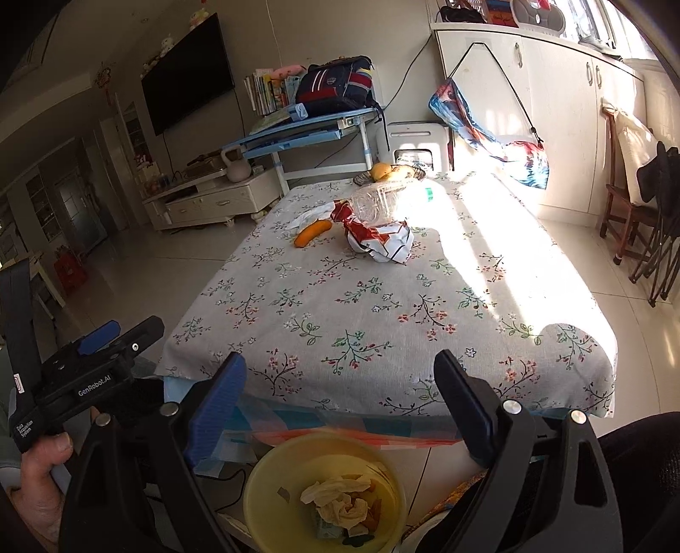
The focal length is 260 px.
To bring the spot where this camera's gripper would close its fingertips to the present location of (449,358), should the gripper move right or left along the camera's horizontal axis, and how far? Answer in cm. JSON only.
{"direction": "right", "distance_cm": 4.3}

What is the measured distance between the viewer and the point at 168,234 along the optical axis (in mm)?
2102

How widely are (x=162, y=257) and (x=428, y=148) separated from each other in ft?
6.471

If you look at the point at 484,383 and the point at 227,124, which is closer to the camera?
the point at 484,383

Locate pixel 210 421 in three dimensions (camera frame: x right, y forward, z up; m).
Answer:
(-0.042, 0.069, -0.044)

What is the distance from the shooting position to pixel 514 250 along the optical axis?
0.267 m

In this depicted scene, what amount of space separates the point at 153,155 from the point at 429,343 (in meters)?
3.139

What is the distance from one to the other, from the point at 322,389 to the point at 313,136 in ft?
3.627

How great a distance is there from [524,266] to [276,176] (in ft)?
5.416

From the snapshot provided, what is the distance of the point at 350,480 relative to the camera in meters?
0.403

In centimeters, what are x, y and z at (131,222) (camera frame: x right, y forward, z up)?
(-322.6, 300.1, 97.6)

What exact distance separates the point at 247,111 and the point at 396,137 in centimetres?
111.5

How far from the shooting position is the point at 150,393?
0.266m

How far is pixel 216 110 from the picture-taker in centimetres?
151.4

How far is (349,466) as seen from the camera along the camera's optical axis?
396 mm

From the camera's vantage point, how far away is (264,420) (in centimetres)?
30.7

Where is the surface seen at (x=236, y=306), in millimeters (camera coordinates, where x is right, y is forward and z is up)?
(-126, 299, -25)

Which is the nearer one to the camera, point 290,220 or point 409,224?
point 409,224

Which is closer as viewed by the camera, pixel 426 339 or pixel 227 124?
pixel 426 339

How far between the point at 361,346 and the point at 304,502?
0.367 metres

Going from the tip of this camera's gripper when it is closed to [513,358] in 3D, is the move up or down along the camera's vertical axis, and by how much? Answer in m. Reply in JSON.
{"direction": "down", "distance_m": 0.020}

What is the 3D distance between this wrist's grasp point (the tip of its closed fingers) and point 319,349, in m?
0.097

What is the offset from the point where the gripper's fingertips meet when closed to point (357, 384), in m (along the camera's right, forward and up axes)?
(0.013, 0.068, -0.042)

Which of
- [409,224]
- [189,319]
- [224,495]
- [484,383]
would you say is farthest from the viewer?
[224,495]

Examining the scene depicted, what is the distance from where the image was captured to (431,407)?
0.188 m

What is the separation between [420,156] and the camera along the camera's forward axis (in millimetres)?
1146

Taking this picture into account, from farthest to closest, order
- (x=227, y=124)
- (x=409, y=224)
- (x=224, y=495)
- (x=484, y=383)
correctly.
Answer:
(x=227, y=124)
(x=224, y=495)
(x=409, y=224)
(x=484, y=383)
